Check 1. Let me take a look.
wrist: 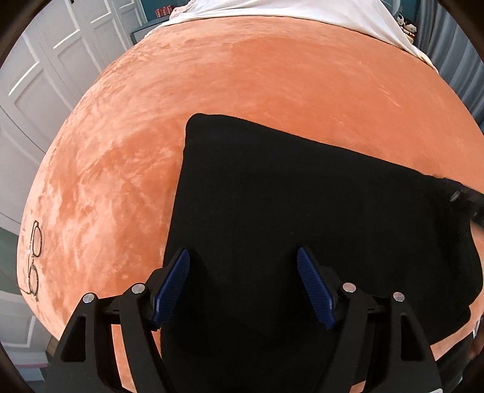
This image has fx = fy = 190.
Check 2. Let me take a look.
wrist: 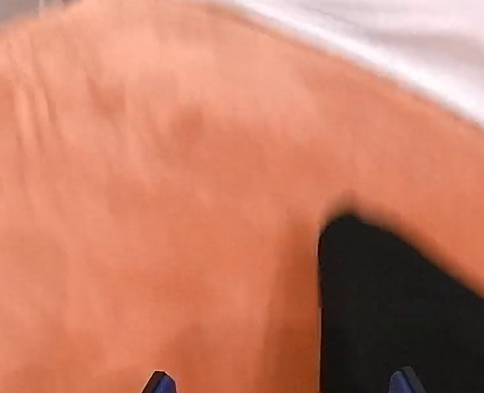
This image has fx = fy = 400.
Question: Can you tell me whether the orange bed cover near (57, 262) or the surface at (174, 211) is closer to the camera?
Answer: It's the orange bed cover near (57, 262).

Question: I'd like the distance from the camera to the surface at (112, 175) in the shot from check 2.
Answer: It's roughly 0.297 meters from the lens.

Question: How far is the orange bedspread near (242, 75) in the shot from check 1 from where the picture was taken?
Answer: Roughly 0.277 meters.

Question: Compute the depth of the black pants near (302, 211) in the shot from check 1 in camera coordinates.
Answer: About 0.147 meters from the camera.

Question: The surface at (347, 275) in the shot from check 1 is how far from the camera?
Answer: Estimated at 0.126 meters.

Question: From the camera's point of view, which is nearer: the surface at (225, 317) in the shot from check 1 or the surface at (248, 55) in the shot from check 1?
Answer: Pretty sure it's the surface at (225, 317) in the shot from check 1.

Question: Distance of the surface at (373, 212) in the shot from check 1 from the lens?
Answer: Around 0.148 meters.

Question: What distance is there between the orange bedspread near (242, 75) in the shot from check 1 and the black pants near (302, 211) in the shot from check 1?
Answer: Straight line: 0.277 meters.

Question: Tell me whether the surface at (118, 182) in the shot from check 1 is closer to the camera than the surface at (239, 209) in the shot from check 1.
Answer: Nope.

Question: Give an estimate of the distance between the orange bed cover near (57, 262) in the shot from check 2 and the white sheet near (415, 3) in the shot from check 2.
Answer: Roughly 0.870 meters in a straight line.

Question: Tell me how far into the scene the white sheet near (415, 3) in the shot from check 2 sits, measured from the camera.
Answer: Around 0.768 meters.

